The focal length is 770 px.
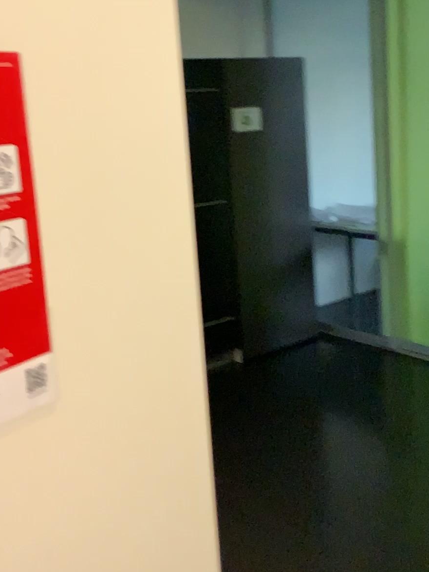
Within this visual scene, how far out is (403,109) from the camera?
452 centimetres

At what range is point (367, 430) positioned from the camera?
383 cm

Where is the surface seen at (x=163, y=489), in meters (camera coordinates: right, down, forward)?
(-0.07, 0.30, 1.16)

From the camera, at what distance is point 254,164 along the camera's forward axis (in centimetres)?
464

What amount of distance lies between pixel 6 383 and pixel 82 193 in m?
0.25

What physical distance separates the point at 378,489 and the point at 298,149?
2348mm

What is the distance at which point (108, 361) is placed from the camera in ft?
3.47

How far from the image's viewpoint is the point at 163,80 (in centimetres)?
109

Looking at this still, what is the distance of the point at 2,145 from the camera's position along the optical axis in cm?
87

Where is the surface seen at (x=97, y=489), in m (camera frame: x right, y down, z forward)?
(-0.15, 0.27, 1.05)

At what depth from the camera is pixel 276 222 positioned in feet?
15.8

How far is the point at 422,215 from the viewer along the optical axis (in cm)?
461

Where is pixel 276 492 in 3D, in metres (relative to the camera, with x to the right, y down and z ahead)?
(0.26, 0.86, 3.30)

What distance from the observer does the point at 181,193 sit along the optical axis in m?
1.14

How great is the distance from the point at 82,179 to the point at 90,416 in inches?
12.2
